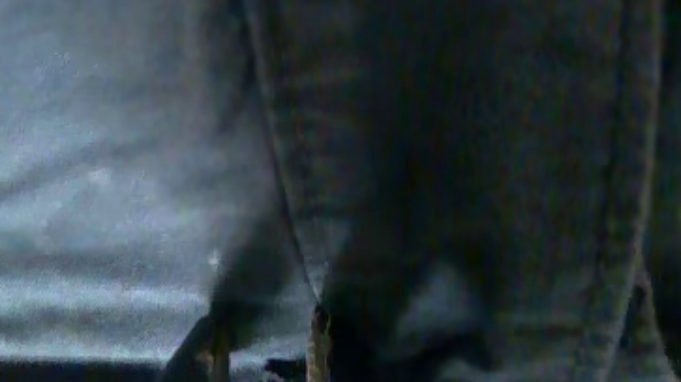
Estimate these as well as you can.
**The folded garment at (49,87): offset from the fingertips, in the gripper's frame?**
Left: 1.4 inches, up: 1.5 inches and forward: 0.9 inches.

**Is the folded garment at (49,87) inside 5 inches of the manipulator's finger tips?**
Yes.

